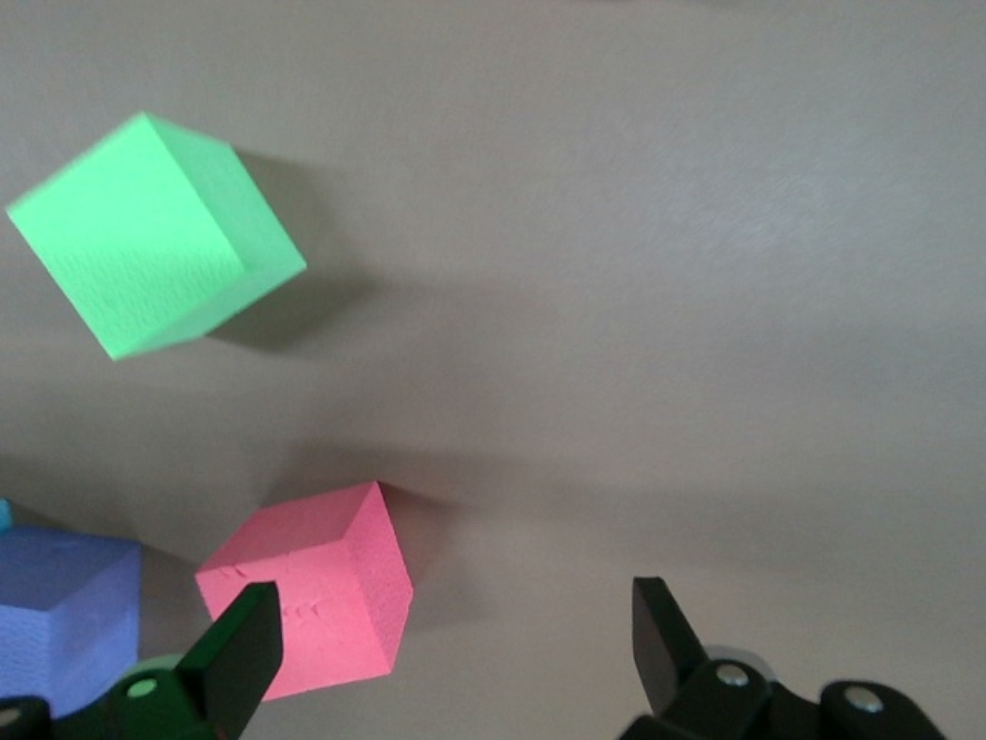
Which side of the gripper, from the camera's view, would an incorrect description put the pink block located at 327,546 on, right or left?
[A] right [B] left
[A] right
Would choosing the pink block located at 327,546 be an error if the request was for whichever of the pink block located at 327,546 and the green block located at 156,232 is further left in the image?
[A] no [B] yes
[B] yes
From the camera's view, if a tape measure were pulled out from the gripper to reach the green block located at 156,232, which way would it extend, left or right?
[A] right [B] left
[B] left
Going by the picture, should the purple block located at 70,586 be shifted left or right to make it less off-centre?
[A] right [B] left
[A] right
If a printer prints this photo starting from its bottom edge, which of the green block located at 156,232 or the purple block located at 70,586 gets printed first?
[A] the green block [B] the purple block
[B] the purple block
